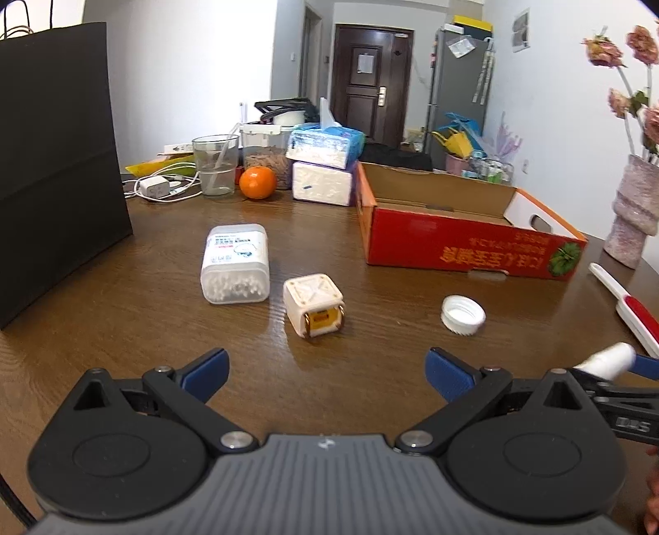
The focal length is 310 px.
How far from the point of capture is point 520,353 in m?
0.243

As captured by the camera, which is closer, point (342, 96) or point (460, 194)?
point (460, 194)

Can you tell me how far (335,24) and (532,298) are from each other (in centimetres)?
495.8

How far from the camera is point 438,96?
8.107 ft

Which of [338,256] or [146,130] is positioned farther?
[146,130]

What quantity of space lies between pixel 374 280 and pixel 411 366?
0.121 m

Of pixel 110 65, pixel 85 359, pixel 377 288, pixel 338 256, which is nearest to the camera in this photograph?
pixel 85 359

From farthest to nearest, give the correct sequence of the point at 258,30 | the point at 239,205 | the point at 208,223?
the point at 258,30 → the point at 239,205 → the point at 208,223

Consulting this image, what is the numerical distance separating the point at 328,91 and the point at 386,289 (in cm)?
469.5

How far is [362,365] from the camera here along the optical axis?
23.1 cm

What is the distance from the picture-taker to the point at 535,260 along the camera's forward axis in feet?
1.119

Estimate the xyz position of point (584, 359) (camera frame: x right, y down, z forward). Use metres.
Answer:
(0.269, 0.089, 0.231)

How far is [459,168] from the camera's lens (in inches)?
92.83

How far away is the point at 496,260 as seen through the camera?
34.4 centimetres

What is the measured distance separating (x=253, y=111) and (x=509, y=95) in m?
2.208

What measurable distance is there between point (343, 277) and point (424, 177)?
0.295 m

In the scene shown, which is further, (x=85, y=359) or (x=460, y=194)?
(x=460, y=194)

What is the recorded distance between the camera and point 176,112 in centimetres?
258.9

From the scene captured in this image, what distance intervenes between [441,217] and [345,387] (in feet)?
0.678

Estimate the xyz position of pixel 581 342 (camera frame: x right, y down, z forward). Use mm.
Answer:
(284, 76, 253)

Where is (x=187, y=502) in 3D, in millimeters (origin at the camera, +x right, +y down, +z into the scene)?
(-24, 39, 38)

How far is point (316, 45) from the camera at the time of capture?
3.210m

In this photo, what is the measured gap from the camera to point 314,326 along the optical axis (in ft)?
0.816
